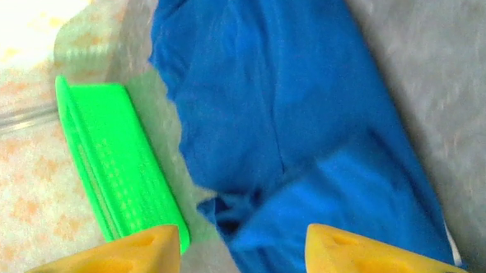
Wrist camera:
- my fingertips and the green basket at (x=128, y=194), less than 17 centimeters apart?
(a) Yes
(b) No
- b
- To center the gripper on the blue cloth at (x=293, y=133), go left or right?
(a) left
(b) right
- b
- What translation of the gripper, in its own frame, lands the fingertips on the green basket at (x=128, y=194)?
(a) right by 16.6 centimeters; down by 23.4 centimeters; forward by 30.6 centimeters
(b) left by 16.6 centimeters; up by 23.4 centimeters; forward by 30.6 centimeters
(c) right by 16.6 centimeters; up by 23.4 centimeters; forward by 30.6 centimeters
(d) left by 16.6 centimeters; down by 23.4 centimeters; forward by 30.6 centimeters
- d
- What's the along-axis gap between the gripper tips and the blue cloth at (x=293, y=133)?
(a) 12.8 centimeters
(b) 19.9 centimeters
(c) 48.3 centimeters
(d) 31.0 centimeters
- a
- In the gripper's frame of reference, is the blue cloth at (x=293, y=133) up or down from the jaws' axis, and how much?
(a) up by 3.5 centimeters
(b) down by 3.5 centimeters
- b
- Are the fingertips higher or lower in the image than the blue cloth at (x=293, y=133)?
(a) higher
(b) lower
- b
